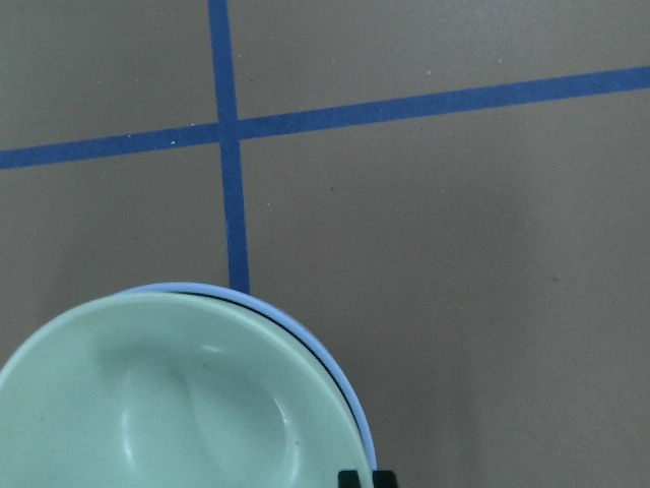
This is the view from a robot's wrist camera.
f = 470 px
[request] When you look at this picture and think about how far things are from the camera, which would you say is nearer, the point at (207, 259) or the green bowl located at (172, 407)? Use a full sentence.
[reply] In the comparison between the point at (207, 259) and the green bowl located at (172, 407), the closer to the camera is the green bowl located at (172, 407).
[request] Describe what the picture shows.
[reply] A pale green bowl sits against a light blue rounded item at the lower left of a grey-brown surface marked with crossing dark blue lines.
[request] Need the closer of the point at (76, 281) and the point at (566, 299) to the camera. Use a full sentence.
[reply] Looking at the point at (76, 281) and the point at (566, 299), what sits nearer the lens is the point at (566, 299).
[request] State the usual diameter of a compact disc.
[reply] About 12 centimetres.
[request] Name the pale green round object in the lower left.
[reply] It is a bowl.
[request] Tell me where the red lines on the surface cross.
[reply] The lines are blue rather than red, and they cross in the upper left part of the picture.
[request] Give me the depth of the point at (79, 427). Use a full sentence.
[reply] Measured from the camera, the point at (79, 427) is 18.5 centimeters away.
